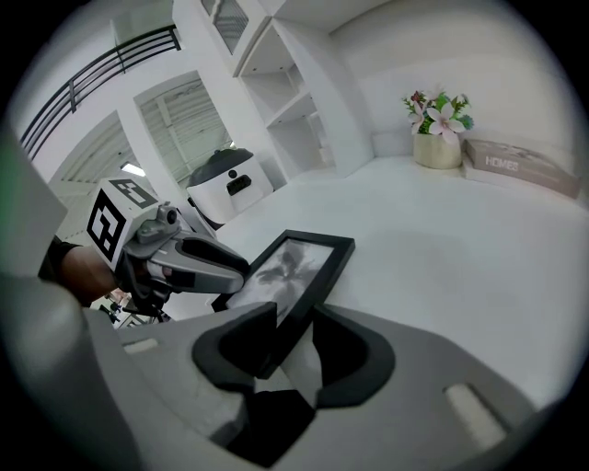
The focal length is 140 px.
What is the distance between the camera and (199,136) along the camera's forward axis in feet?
9.084

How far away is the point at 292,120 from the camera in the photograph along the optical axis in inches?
19.32

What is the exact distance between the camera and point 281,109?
352mm

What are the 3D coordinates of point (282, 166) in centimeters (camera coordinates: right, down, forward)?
(-5.7, -28.9, 55.3)

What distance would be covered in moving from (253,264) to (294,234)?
0.073 meters

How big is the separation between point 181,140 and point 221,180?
3.503 m

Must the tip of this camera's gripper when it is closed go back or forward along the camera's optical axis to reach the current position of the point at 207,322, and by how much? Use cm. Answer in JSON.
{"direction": "back", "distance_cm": 4.4}

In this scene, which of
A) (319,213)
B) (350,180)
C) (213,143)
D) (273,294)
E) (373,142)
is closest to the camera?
(273,294)

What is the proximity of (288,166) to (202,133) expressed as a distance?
4040mm

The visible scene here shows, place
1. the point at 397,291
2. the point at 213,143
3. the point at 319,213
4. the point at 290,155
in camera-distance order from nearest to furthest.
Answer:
1. the point at 397,291
2. the point at 319,213
3. the point at 290,155
4. the point at 213,143

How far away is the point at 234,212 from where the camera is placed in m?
0.853

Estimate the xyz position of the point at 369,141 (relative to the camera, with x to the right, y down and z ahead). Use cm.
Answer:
(26.5, -33.7, 40.8)

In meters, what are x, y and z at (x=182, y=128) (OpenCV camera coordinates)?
(-2.534, -2.403, 2.134)

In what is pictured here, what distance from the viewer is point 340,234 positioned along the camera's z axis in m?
0.193

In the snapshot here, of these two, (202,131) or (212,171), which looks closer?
(212,171)

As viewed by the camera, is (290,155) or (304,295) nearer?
(304,295)

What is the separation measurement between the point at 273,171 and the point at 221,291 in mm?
1122

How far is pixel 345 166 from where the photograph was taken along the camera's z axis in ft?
1.190

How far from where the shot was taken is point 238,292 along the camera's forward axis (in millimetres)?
155

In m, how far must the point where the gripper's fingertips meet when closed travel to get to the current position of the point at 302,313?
0.025

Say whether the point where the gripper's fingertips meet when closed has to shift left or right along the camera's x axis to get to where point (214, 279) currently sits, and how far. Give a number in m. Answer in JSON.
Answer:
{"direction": "left", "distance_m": 0.077}

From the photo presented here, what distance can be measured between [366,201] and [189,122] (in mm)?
3988

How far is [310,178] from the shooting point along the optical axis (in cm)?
49.0

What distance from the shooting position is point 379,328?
6.0 cm

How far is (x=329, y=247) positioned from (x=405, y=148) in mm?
483

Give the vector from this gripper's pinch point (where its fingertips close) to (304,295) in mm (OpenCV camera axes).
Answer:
(15, 6, 22)

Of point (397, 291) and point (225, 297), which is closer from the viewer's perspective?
point (397, 291)
